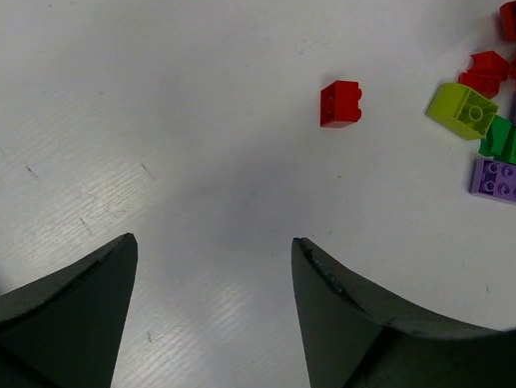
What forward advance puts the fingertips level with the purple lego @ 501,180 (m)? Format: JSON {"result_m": 0.148}
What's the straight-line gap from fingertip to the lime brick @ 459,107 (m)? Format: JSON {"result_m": 0.285}
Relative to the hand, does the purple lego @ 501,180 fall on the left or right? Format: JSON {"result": "right"}
